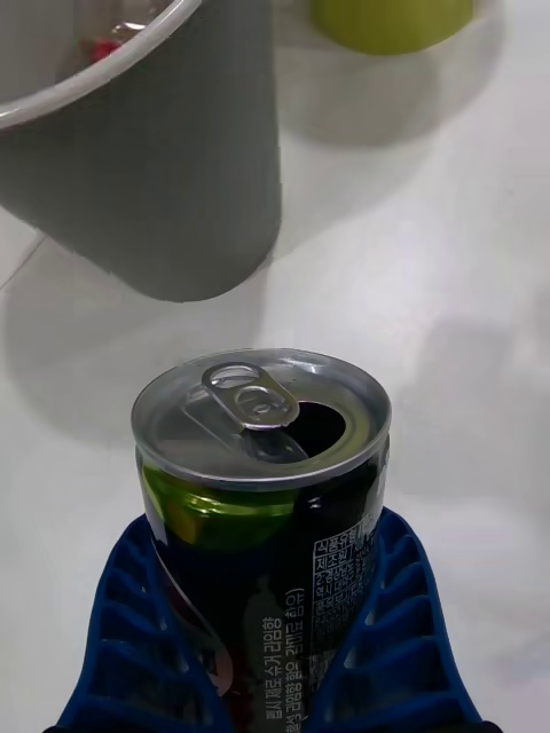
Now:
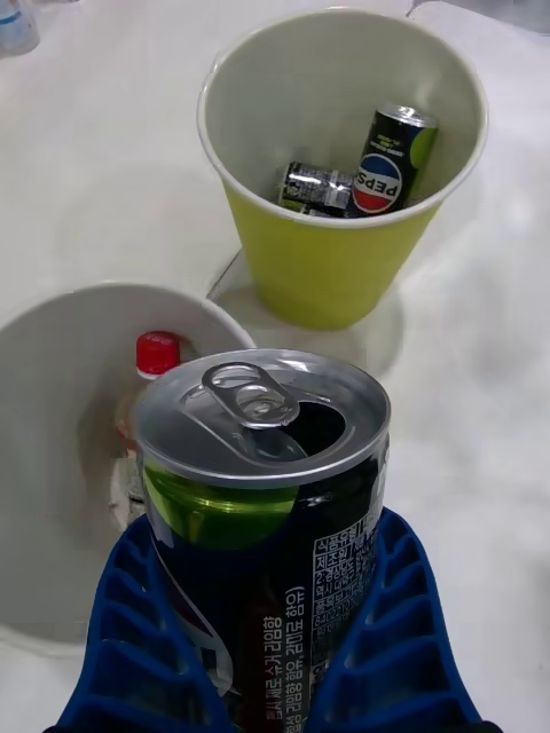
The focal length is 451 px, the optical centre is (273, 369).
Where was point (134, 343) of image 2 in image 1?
out of view
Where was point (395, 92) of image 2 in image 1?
out of view
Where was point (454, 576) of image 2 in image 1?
[511, 356]
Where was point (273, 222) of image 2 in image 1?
out of view
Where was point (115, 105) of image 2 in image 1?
out of view
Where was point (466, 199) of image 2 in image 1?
out of view
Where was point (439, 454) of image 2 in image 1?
[518, 209]
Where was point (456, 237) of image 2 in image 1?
out of view
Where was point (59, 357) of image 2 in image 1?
out of view
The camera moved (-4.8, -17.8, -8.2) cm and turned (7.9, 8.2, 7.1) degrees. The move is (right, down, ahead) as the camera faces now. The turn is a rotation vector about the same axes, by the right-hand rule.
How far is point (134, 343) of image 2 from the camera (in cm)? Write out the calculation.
In image 1: out of view, so can't triangulate
Depth by eye ≈ 33.4 cm
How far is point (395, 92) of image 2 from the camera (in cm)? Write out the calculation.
In image 1: out of view, so can't triangulate
Depth by eye ≈ 38.7 cm
